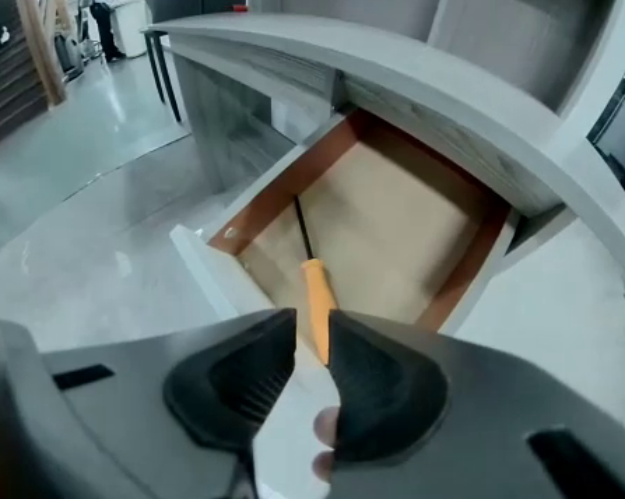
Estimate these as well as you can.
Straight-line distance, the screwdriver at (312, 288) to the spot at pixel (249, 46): 29.9 centimetres.
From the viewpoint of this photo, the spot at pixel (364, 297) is 19.9 centimetres away.
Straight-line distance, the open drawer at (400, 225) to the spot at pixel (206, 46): 44.0 centimetres.
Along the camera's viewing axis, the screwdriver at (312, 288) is 19.1 centimetres out.
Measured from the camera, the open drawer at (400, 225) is 20.4 centimetres away.
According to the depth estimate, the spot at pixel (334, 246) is 21.3 centimetres from the camera.
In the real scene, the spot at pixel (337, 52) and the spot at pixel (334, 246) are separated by 16.7 centimetres, point to point.
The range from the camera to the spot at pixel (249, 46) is 18.5 centimetres.
